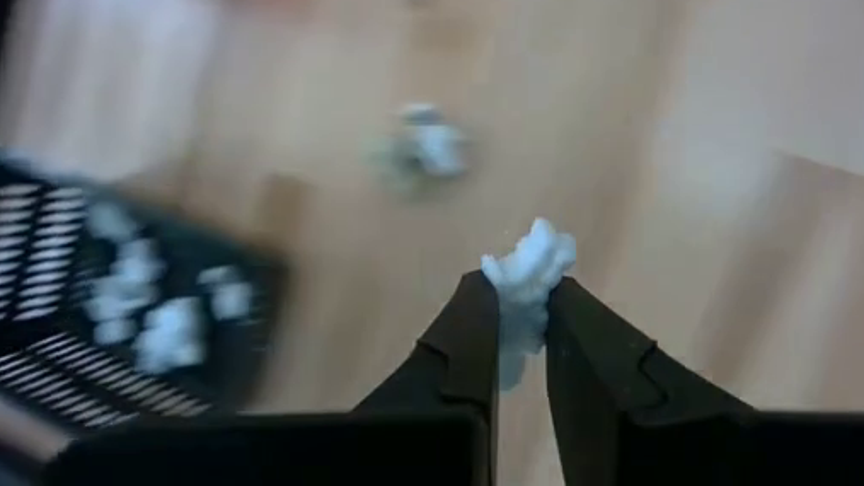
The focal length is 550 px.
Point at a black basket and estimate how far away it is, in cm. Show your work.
Position in the image: (26, 260)
Endpoints: (54, 419), (136, 205)
Apparent size = sqrt((136 - 54)**2 + (419 - 205)**2) = 229 px
True size ~ 10.8 cm
Distance from the camera = focal length * true size / apparent size = 550 * 10.8 / 229 = 25.9 cm
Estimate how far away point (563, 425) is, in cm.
9.0
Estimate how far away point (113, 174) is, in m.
0.30
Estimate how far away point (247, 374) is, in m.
0.27
